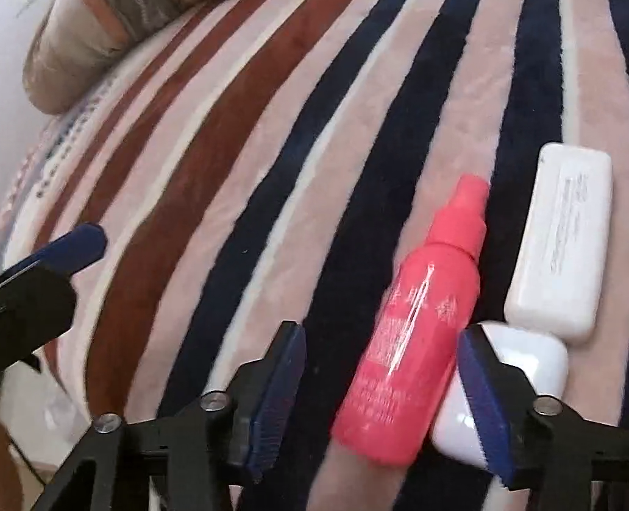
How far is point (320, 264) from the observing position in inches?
7.03

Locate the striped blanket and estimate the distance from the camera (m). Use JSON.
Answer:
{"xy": [194, 163], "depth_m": 0.276}

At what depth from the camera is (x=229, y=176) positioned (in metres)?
0.245

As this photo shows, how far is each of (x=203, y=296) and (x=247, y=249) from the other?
3.8 cm

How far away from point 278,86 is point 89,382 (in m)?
0.268

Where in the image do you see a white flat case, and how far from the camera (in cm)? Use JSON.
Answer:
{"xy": [563, 243], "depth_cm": 11.6}

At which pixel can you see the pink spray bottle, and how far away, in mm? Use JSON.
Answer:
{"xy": [425, 334], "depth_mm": 119}

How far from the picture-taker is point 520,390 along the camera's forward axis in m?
0.077

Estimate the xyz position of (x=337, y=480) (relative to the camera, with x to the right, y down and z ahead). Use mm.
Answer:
(6, 90, 131)

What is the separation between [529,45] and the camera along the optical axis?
0.590 ft

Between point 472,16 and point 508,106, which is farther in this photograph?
point 472,16

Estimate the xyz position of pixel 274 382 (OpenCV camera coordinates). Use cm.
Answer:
(-1.1, 3.2, 9.1)

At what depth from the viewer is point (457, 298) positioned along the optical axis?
0.122m

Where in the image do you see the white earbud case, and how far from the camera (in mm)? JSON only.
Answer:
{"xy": [540, 362], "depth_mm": 101}

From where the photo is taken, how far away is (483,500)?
103 millimetres

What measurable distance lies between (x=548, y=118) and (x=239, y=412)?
0.186 m

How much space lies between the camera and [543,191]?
128mm

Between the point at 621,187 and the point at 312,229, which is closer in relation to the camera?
the point at 621,187

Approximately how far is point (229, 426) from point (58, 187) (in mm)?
536

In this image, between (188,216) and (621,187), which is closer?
(621,187)

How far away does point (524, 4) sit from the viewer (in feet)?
0.659
